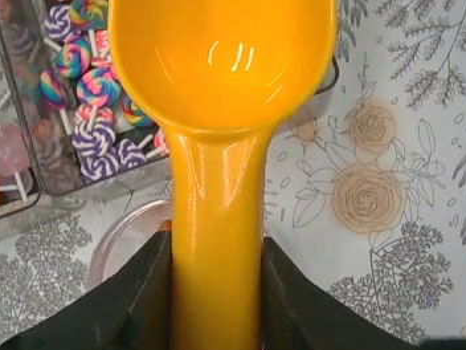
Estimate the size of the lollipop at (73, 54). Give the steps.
True size ≈ 2.7 cm
Edges: (73, 36), (73, 78)
Size in pixels = 78 − 36 = 42 px
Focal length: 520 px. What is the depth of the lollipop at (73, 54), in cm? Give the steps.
Distance = focal length × true size ÷ size in pixels = 520 × 2.7 ÷ 42 = 33.4 cm
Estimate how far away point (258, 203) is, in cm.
12.9
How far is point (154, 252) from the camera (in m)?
0.13
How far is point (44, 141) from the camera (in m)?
0.29
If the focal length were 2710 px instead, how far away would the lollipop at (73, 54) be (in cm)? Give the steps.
Distance = focal length × true size ÷ size in pixels = 2710 × 2.7 ÷ 42 = 174.2 cm
